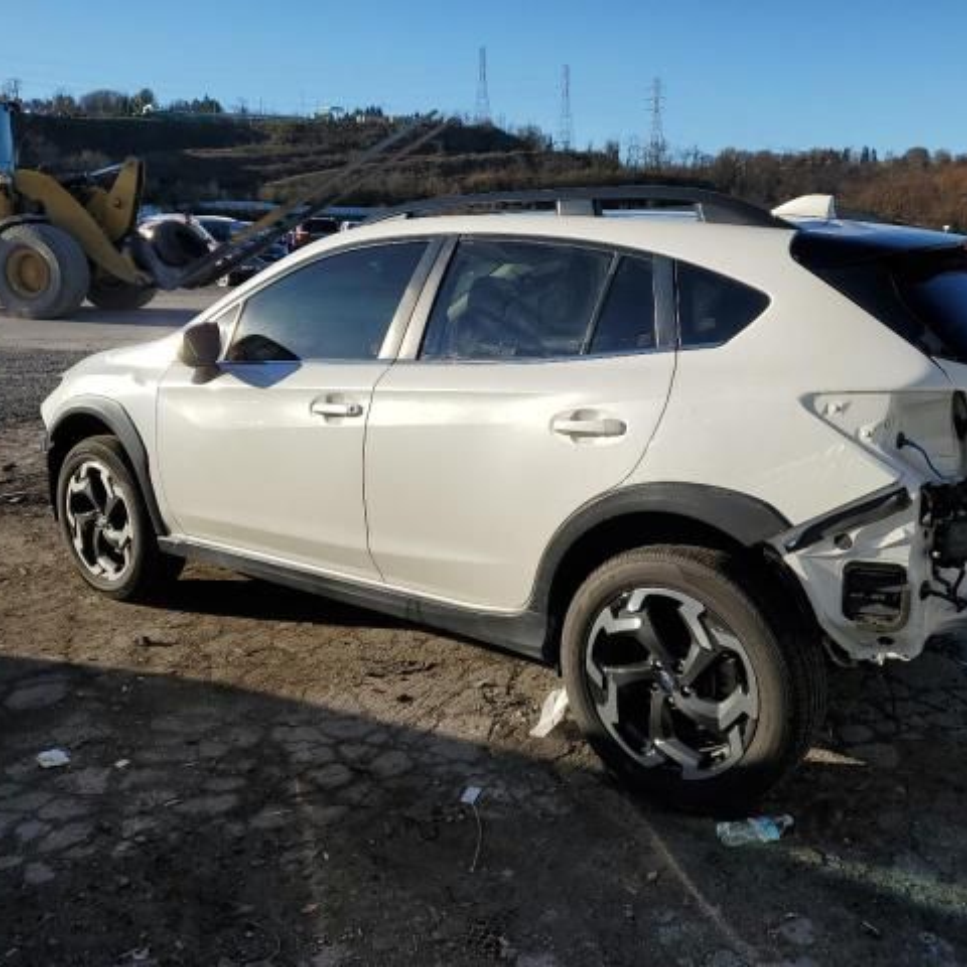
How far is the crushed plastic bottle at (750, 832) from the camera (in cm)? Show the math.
Edge pixels: (715, 834), (792, 827)
Real span ~ 22.4 cm
Apparent span = sqrt((792 - 715)**2 + (834 - 827)**2) = 77 px
Focal length ~ 1070 px
Distance from the camera = focal length * real span / apparent span = 1070 * 22.4 / 77 = 311.3 cm
